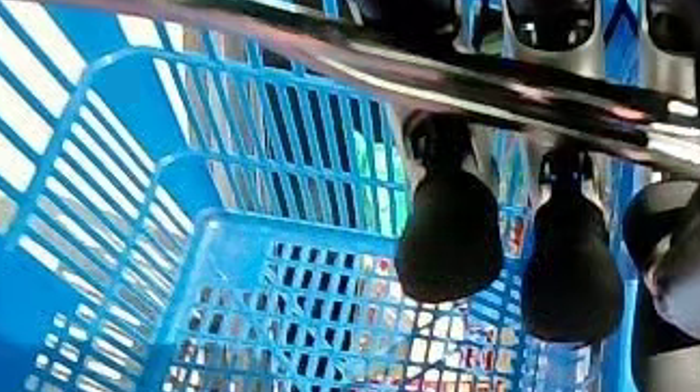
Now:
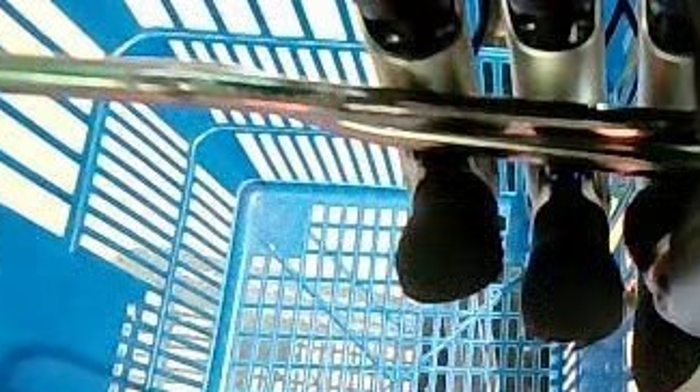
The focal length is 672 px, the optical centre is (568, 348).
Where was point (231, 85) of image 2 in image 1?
moved
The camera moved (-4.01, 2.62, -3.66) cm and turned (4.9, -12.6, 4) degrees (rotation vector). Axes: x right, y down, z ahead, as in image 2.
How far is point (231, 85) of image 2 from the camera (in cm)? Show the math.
In image 1: it moved, so can't triangulate
Estimated depth: about 11.4 cm
